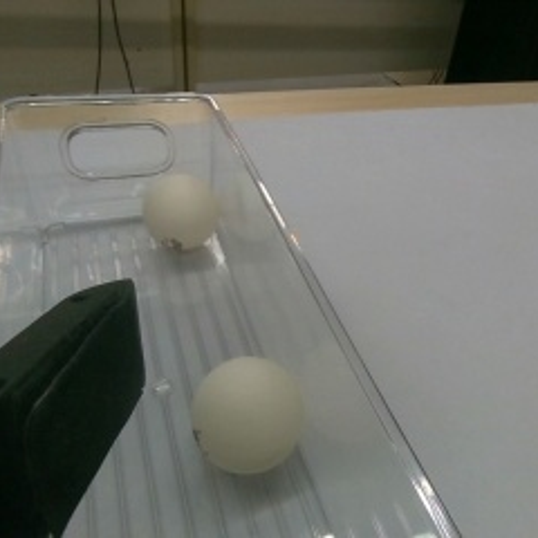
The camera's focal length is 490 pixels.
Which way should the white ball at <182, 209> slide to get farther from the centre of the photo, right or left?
Left.
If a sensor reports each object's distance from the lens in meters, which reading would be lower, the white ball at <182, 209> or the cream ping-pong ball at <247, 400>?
The cream ping-pong ball.
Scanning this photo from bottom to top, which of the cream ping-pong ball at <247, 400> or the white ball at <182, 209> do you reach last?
The white ball.
